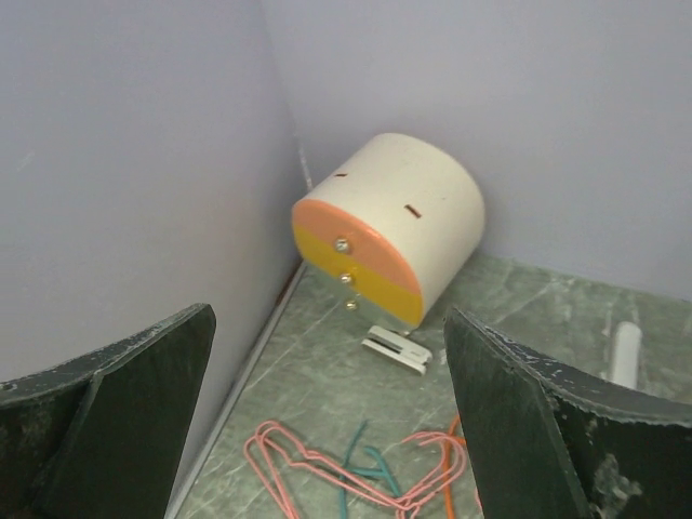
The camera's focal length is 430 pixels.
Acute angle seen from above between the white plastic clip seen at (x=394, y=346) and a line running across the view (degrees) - 31 degrees
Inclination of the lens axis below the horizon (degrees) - 54 degrees
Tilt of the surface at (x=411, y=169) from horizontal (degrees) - 8 degrees
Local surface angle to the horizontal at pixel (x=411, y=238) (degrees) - 38 degrees
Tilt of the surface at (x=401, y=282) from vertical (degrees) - 3 degrees
